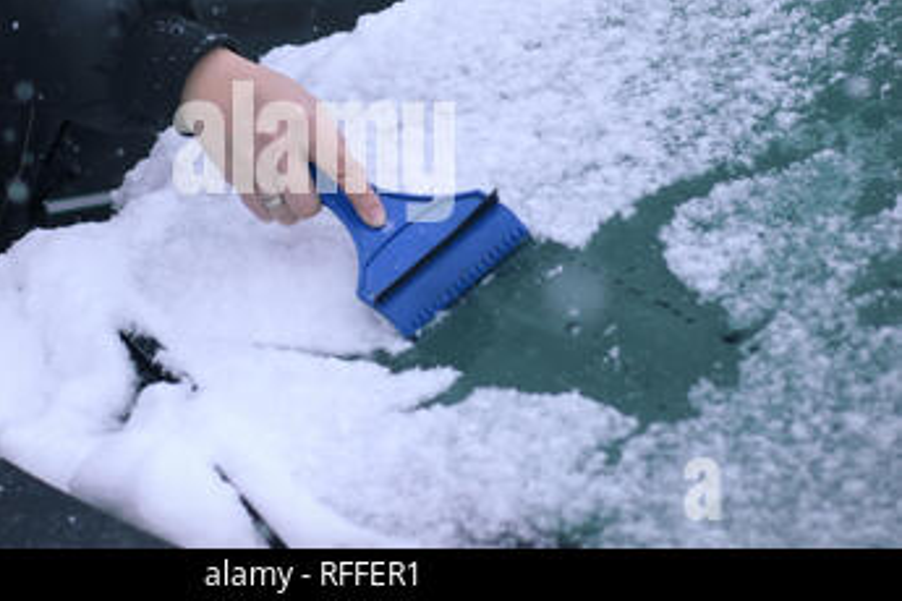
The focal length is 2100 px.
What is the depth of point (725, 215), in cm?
135.8
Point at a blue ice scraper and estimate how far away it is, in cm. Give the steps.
Location: (427, 249)
Opposite edges: (359, 262), (529, 233)
Size in the image = sqrt((529 - 359)^2 + (262 - 233)^2) = 172 px
Actual size: about 11.3 cm
Depth = focal length * actual size / size in the image = 2100 * 11.3 / 172 = 138.0 cm
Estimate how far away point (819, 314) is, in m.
1.28
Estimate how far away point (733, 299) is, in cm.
130.1
